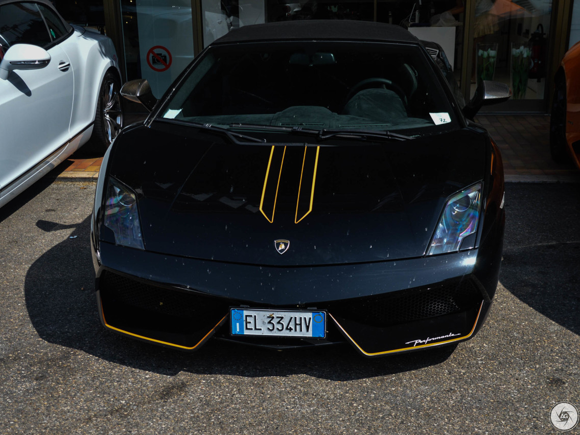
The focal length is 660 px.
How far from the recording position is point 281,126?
129 inches

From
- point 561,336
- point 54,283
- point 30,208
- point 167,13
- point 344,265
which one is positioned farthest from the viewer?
point 167,13

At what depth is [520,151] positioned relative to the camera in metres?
6.04

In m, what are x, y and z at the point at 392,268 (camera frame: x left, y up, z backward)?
(-0.38, -0.19, -2.46)

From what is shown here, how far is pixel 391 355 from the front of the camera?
8.31 feet

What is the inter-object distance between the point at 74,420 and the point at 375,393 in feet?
3.73

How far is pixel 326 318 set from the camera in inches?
96.1

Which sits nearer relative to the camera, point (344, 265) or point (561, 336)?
point (344, 265)

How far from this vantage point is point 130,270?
255 cm

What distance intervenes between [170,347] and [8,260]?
1778mm

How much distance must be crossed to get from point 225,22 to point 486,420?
6.72m

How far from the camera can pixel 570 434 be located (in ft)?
7.51

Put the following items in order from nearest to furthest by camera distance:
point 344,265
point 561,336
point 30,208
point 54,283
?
1. point 344,265
2. point 561,336
3. point 54,283
4. point 30,208

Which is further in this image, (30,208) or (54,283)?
(30,208)

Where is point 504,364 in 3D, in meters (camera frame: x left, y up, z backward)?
(-0.90, -0.62, -2.75)

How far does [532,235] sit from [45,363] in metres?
2.97

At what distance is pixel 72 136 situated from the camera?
5.02m

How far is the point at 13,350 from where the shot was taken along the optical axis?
291cm

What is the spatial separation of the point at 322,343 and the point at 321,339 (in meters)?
0.02

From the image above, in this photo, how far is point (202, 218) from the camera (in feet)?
8.72

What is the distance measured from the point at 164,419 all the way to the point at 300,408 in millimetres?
506

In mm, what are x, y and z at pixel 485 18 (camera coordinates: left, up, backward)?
(-2286, 2334, -7653)

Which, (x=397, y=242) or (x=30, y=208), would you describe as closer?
(x=397, y=242)
